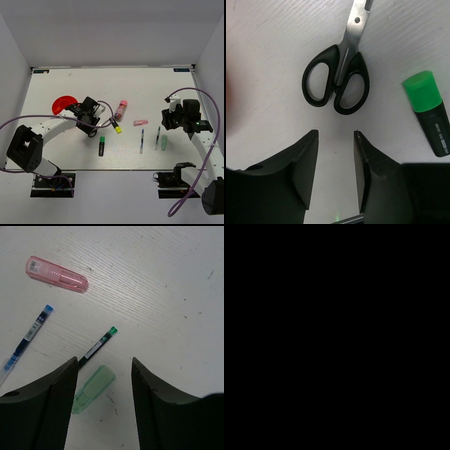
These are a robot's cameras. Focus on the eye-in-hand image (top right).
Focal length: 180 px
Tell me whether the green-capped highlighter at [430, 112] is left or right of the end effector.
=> right
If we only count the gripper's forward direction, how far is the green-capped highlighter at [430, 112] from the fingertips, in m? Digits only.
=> 0.029
